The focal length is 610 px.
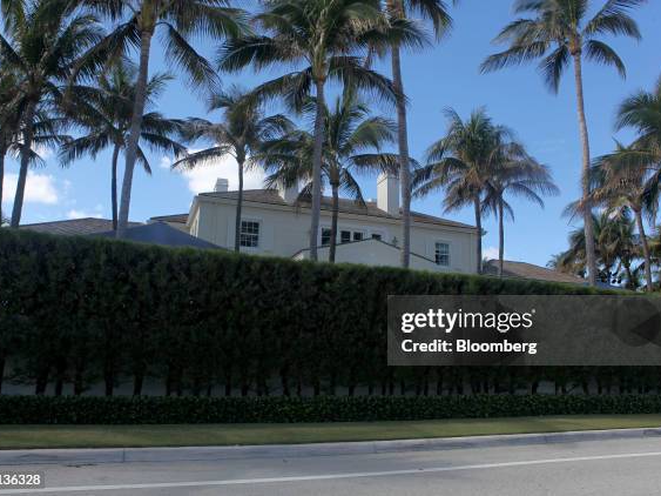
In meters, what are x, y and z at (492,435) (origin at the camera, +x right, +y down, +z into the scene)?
(3.05, 3.52, 11.48)

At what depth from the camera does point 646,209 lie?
26.5 metres

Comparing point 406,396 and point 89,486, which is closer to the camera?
point 89,486

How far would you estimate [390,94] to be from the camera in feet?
59.6

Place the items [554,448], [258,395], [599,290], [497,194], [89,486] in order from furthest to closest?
[497,194] > [599,290] > [258,395] > [554,448] > [89,486]

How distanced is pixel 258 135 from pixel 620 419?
19.0 meters

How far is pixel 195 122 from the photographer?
27628mm

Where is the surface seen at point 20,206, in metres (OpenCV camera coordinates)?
(-10.22, -1.37, 19.92)

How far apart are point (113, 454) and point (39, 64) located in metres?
14.5

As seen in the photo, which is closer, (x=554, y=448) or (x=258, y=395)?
(x=554, y=448)

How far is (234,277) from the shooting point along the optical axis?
1309 centimetres

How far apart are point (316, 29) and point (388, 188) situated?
18.7 meters

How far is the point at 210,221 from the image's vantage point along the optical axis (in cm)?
3066

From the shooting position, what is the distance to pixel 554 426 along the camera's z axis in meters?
13.0

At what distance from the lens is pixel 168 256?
12599mm

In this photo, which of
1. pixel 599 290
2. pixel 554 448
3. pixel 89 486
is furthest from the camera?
pixel 599 290

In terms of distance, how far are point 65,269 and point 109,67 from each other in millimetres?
7870

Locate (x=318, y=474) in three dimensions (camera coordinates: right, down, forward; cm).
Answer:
(-15, 292, 785)

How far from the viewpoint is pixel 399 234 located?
3490 cm

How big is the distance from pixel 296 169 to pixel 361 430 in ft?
56.3

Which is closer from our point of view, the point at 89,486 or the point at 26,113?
the point at 89,486

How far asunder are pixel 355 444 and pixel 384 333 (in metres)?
4.87

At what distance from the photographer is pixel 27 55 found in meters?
18.5
